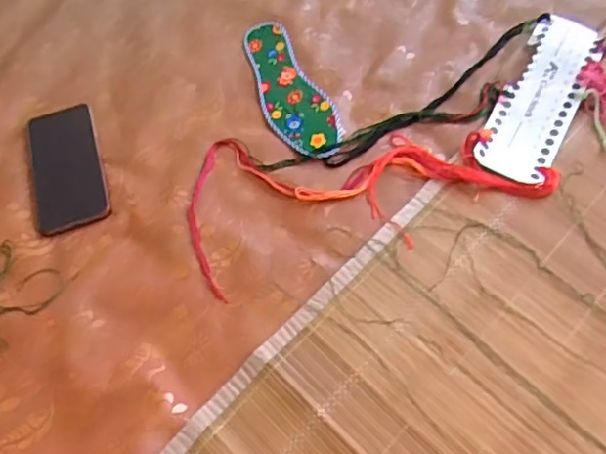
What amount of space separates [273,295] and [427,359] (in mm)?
158

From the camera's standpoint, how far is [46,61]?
2.471 feet

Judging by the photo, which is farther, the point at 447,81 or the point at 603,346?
the point at 447,81

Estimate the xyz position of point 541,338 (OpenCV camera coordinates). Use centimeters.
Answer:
(22.2, 10.4, 56.5)

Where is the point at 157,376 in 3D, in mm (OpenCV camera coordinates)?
(-132, 136, 552)

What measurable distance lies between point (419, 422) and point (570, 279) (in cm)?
20.9

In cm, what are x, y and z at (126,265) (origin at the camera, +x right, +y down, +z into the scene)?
(-17.8, 3.9, 61.0)

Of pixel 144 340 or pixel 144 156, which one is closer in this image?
pixel 144 340

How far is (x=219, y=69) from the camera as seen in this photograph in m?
0.74

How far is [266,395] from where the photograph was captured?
54.4 centimetres

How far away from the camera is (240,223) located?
24.74 inches

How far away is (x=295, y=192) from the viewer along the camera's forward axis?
639 millimetres

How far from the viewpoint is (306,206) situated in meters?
0.64

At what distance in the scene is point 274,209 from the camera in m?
0.64

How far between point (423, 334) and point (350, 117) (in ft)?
0.87

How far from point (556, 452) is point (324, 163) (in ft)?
1.17

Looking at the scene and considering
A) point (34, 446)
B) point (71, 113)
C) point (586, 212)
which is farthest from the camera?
point (71, 113)

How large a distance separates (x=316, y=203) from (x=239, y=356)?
17.7cm

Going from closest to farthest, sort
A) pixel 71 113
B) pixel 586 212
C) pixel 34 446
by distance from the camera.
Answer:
1. pixel 34 446
2. pixel 586 212
3. pixel 71 113

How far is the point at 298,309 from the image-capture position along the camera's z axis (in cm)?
58.4

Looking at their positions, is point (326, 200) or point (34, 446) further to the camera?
point (326, 200)

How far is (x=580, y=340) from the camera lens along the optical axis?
56.2 centimetres

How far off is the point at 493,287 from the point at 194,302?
29.2 centimetres
